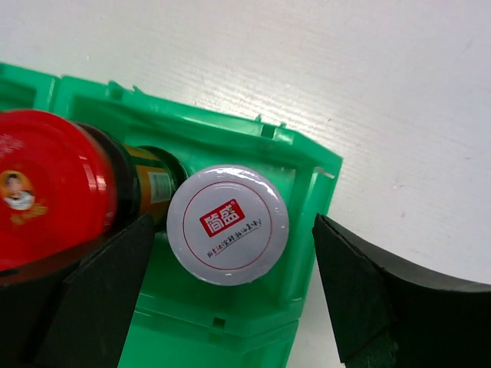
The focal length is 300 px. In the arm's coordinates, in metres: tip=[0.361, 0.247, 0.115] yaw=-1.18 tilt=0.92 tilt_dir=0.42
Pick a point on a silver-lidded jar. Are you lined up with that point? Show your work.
Silver-lidded jar: pixel (228, 225)
Where the gripper would land, going straight down: (233, 221)
Error right in the picture ≈ -0.003 m
Error up in the picture ≈ -0.001 m
Picture right, in the arm's axes = (cos(yaw), sin(yaw)) = (cos(-1.18), sin(-1.18)) = (0.381, -0.925)
Picture up, in the arm's axes = (-sin(yaw), cos(yaw)) = (0.925, 0.381)
Move = error right × picture right + error up × picture up = -0.003 × (0.381, -0.925) + (-0.001) × (0.925, 0.381) = (-0.002, 0.002) m
Goal = tip + move = (0.361, 0.247) + (-0.002, 0.002) = (0.359, 0.249) m
Length of the move = √((-0.002)² + 0.002²) = 0.003 m
Lined up (within 0.02 m)? 0.003 < 0.02, so yes
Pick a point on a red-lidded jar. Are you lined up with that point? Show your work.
Red-lidded jar: pixel (46, 184)
Where the gripper would land, going straight down: (233, 221)
Error right in the picture ≈ -0.064 m
Error up in the picture ≈ 0.017 m
Picture right, in the arm's axes = (cos(yaw), sin(yaw)) = (cos(-1.18), sin(-1.18)) = (0.381, -0.925)
Picture up, in the arm's axes = (-sin(yaw), cos(yaw)) = (0.925, 0.381)
Move = error right × picture right + error up × picture up = -0.064 × (0.381, -0.925) + 0.017 × (0.925, 0.381) = (-0.009, 0.066) m
Goal = tip + move = (0.361, 0.247) + (-0.009, 0.066) = (0.352, 0.313) m
Length of the move = √((-0.009)² + 0.066²) = 0.067 m
Lined up (within 0.02 m)? 0.067 ≥ 0.02, so no
